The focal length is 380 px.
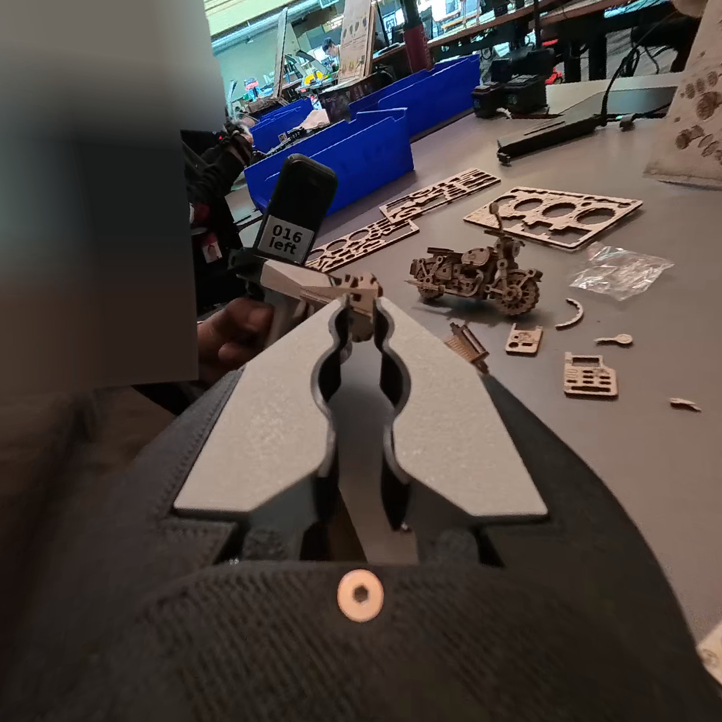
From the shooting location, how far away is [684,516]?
180 millimetres

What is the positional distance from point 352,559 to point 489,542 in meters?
0.18

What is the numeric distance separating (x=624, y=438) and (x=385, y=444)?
0.14m

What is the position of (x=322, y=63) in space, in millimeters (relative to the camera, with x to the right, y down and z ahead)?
(-478, -3617, 4344)

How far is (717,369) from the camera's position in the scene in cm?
22.1

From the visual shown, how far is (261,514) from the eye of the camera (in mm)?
66

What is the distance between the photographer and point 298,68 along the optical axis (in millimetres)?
4487

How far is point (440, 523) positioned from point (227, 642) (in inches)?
1.49

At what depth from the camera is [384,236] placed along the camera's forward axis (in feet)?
1.71

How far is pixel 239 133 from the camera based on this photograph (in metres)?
1.11

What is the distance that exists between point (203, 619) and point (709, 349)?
0.30m

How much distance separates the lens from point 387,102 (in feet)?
2.71

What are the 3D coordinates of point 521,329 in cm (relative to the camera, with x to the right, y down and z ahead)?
(12.7, -2.6, 30.1)

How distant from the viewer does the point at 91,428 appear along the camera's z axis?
0.24 metres

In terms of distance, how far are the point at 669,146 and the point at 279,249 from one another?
387 mm

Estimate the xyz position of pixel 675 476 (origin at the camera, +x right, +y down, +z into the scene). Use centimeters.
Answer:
(15.5, 5.6, 19.2)

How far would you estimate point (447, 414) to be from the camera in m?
0.08
